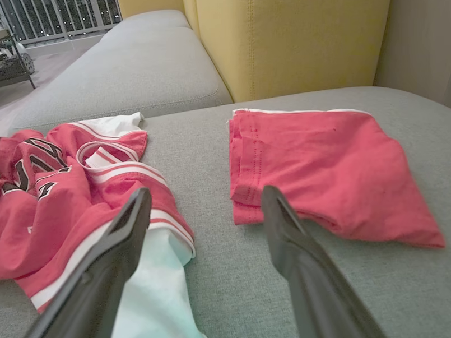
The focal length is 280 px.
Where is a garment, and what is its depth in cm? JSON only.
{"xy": [322, 153], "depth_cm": 26.1}
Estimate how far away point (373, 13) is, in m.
0.52
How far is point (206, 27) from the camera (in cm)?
101.8
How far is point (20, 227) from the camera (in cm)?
22.6
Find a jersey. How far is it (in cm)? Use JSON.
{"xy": [36, 246], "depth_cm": 20.1}
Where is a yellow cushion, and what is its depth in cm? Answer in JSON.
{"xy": [292, 1], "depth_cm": 50.4}
